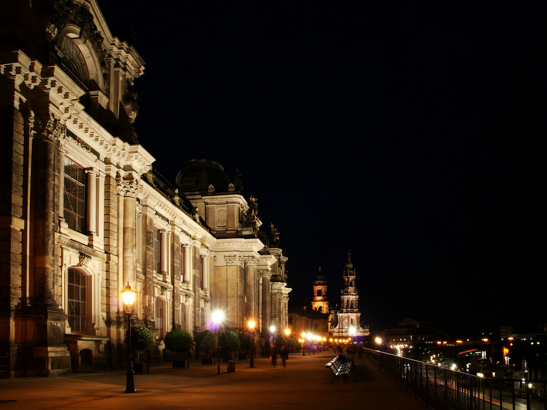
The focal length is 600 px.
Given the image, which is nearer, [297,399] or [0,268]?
[297,399]

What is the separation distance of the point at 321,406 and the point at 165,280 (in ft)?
110

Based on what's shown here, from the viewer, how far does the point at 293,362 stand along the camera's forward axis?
47.2 meters

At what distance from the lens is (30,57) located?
24986mm

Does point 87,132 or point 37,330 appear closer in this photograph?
point 37,330

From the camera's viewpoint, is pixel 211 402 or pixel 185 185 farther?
pixel 185 185

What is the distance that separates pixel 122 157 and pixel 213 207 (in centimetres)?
3166

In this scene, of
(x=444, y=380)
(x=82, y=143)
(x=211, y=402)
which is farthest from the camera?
(x=82, y=143)

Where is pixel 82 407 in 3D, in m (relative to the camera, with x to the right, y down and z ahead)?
(-4.41, 4.68, 13.80)

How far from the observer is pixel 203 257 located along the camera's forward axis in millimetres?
60659

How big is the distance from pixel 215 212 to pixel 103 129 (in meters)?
34.4

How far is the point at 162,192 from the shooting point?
46.4m

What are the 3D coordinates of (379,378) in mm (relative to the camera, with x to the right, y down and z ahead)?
(4352, 7126, 24495)

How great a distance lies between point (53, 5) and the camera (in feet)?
87.6

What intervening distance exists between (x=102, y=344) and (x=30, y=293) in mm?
6935

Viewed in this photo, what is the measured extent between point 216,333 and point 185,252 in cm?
878

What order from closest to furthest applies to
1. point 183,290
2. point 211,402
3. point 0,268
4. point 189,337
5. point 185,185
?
1. point 211,402
2. point 0,268
3. point 189,337
4. point 183,290
5. point 185,185

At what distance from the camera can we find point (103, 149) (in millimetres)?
32544

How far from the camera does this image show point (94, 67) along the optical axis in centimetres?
3324

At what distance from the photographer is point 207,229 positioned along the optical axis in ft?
196

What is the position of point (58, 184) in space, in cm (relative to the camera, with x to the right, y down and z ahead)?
(-952, -90, 2648)

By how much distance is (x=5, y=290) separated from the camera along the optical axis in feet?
76.2

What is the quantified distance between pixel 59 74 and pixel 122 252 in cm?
1167
